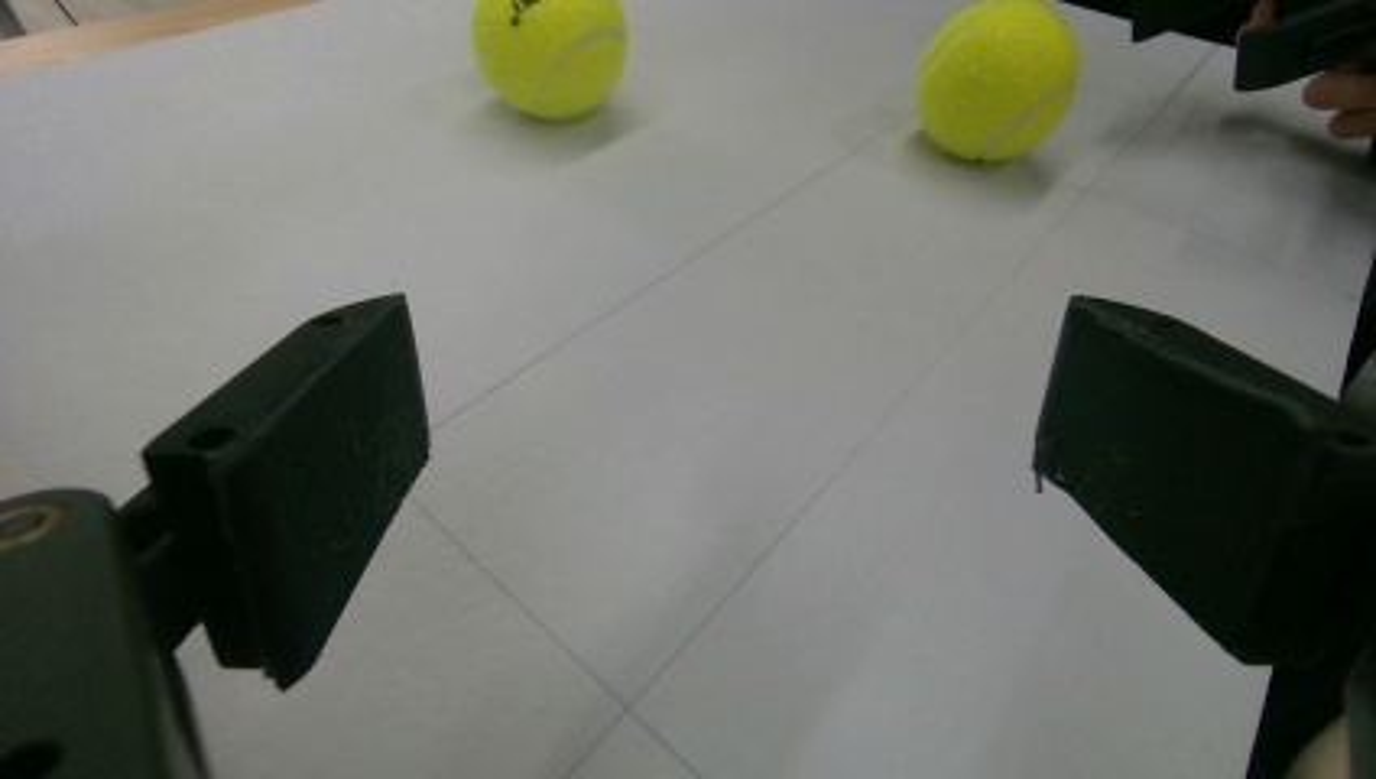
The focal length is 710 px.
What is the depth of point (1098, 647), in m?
0.167
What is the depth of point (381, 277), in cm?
23.6
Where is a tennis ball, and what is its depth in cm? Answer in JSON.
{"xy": [1001, 56], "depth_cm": 28.2}
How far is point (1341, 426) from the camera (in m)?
0.061
